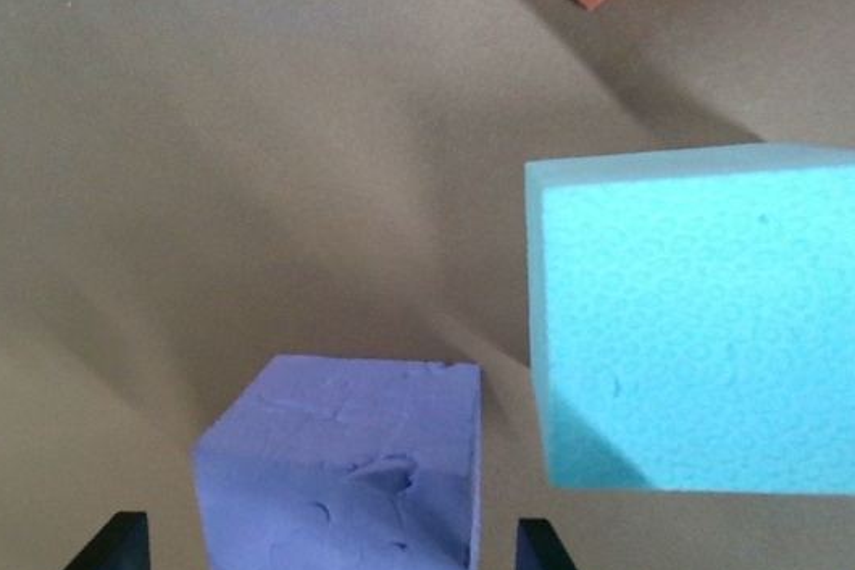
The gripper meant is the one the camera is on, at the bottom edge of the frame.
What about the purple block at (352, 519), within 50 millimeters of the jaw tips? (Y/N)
Y

